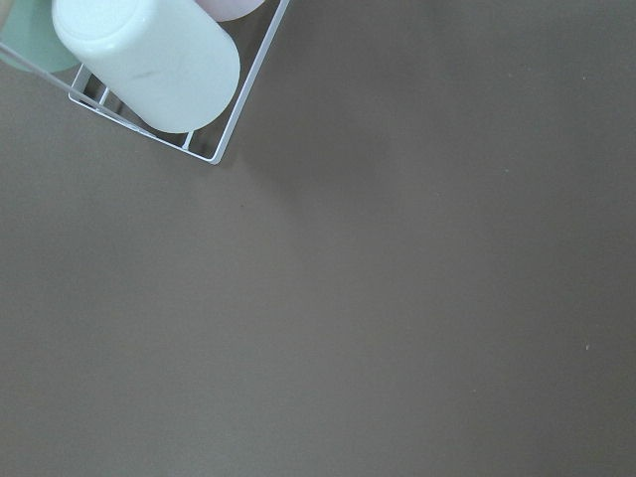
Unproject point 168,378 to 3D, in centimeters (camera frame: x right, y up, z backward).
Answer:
(-12.1, -11.0, -37.1)

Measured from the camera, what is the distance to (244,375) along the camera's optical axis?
1.203 ft

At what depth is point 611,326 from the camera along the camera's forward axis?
1.136ft

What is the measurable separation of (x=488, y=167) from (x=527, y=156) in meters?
0.030

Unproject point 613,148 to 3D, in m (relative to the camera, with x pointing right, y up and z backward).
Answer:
(0.224, 0.070, -0.349)

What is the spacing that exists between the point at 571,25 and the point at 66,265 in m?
0.445

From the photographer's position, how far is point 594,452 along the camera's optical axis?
345mm

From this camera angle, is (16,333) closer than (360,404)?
No

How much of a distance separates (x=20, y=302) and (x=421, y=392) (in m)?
0.335

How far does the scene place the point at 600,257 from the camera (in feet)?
1.142

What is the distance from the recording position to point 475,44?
359 millimetres

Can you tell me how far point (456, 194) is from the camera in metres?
0.358

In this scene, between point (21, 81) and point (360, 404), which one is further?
point (21, 81)

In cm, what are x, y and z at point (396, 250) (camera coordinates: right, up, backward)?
(6.0, -0.8, -36.0)

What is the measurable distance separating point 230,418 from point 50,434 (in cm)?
15.2

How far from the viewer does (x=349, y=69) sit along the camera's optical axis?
36.6 centimetres

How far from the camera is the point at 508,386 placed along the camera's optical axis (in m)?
0.351

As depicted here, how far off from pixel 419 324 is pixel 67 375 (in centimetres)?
28.9

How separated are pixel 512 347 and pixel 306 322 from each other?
0.519 feet

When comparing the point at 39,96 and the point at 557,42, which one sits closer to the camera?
the point at 557,42

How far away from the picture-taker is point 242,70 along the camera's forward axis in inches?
14.67
